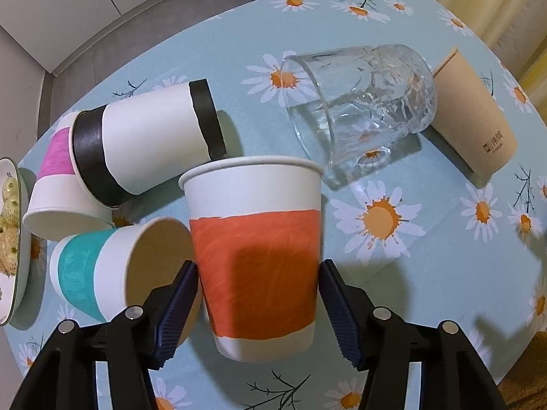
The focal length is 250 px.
estimated 3D distance, the teal-banded cup at (x=103, y=272) to the orange-sleeved paper cup at (x=255, y=209): 3.0 in
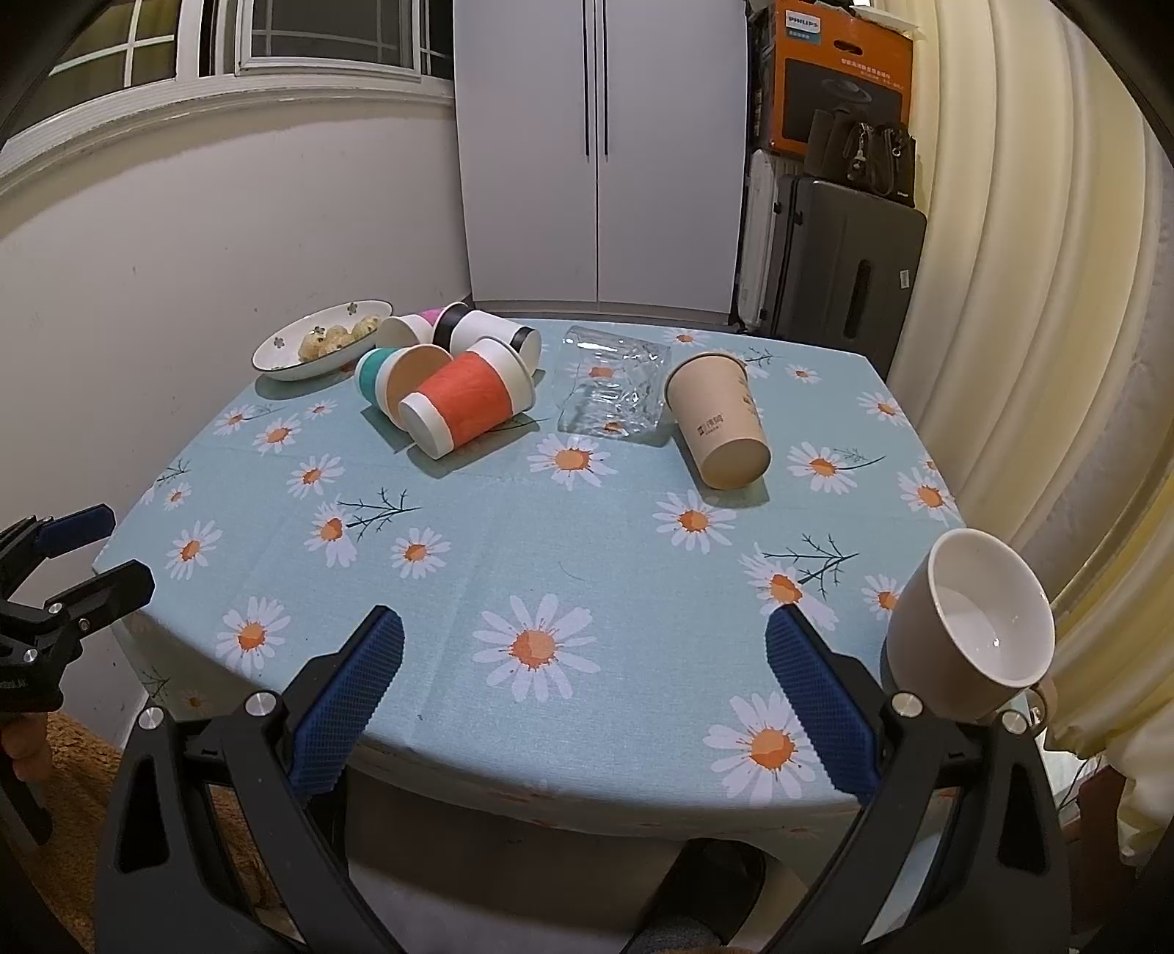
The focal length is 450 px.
estimated 3D distance, the brown paper cup at (x=706, y=389) to the dark suitcase at (x=845, y=253): 37.2 in
